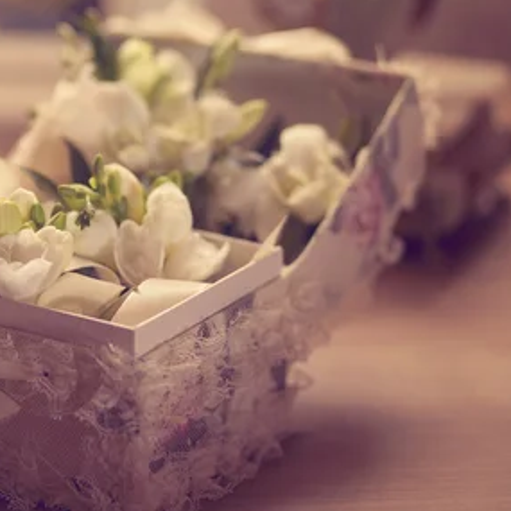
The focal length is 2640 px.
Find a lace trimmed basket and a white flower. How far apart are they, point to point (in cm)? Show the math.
Lace trimmed basket: pixel (160, 370), depth ≈ 91.6 cm
White flower: pixel (282, 183), depth ≈ 103.1 cm
Difference in the image plane ≈ 8.5 cm
Depth difference = 103.1 − 91.6 = 11.5 cm
Straight-line distance = √(difference in the image plane² + depth difference²) = √(8.5² + 11.5²) = 14.3 cm
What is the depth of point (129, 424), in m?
0.914
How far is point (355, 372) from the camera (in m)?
1.091
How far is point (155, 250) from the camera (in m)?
0.947
